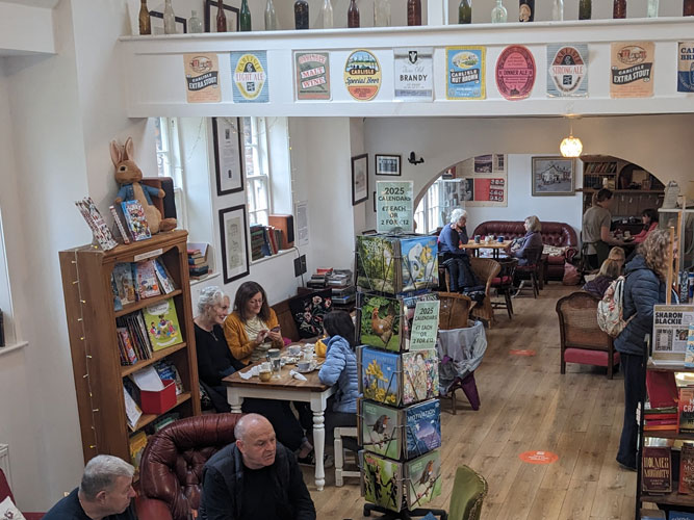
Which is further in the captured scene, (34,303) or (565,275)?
(565,275)

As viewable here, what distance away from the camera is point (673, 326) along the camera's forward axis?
3.90 meters

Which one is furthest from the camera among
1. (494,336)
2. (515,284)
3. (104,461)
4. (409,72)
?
(515,284)

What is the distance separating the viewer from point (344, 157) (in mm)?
8955

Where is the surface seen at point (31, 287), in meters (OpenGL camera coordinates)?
(-1.82, -0.16, -4.98)

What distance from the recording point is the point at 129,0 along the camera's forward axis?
5068 millimetres

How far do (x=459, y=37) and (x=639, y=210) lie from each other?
10137 mm

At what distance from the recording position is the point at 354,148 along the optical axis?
9.33 m

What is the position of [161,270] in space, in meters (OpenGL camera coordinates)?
(-1.13, -0.07, -5.15)

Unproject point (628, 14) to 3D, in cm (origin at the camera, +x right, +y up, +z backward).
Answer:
(212, 186, -582)

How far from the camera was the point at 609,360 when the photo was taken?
24.7ft

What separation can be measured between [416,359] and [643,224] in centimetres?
948

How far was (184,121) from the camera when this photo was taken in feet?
22.5

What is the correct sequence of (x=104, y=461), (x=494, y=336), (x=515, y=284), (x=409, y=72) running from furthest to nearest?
(x=515, y=284) > (x=494, y=336) > (x=409, y=72) > (x=104, y=461)

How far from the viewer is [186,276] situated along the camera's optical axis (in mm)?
5271

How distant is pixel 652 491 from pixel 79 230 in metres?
3.51

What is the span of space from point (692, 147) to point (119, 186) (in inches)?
272

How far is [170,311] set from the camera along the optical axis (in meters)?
5.26

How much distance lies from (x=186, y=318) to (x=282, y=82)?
1687 mm

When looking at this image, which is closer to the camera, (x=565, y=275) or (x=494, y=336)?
(x=494, y=336)

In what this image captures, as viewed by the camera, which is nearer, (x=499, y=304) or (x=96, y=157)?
(x=96, y=157)

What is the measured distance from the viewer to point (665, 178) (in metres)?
9.36

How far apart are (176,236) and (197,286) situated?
1.82 meters
